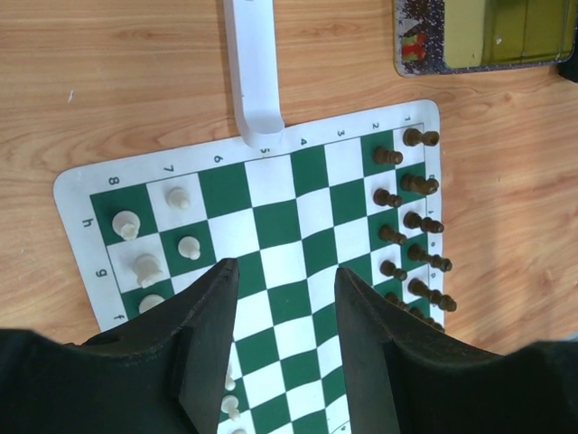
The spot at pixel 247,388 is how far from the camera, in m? 0.349 m
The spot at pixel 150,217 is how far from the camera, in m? 0.279 m
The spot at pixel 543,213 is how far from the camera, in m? 0.495 m
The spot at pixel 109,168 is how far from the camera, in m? 0.260 m
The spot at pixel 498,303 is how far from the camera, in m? 0.494 m
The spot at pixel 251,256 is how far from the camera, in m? 0.321 m
